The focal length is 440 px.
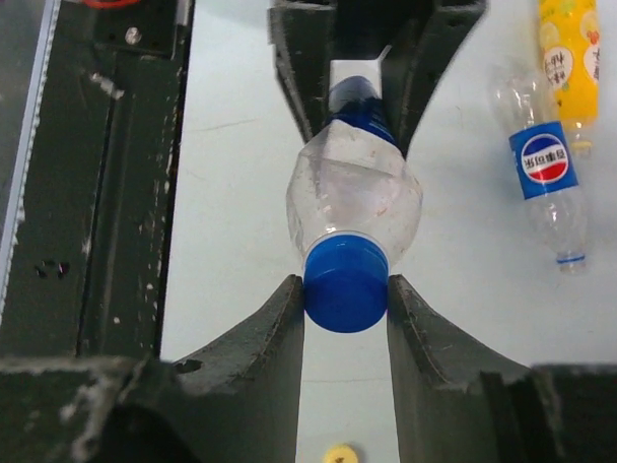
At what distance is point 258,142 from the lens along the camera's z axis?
17.81 inches

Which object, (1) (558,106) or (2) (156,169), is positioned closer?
(2) (156,169)

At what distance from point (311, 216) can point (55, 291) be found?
1.019 ft

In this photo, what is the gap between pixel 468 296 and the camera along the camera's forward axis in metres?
0.459

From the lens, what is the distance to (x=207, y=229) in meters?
0.427

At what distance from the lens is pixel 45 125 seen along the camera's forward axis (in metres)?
0.416

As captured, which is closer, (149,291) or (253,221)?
(149,291)

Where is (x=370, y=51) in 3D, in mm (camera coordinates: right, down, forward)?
(34, -96, 229)

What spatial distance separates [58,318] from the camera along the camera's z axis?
38.6 centimetres

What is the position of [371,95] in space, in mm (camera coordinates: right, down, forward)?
(36, -76, 243)

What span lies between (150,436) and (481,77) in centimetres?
56.8

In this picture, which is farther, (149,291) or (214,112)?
(214,112)

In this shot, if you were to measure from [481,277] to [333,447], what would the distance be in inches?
9.15

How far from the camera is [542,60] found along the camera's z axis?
541mm

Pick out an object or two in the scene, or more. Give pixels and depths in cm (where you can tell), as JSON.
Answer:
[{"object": "yellow-orange plastic bottle", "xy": [567, 47], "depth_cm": 48.4}, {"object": "small yellow plastic cap", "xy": [340, 459]}, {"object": "round blue plastic screw cap", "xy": [344, 271], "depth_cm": 13.8}]

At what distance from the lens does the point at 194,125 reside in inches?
17.51

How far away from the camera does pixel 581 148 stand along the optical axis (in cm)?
48.8

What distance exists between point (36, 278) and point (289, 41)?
1.088 feet
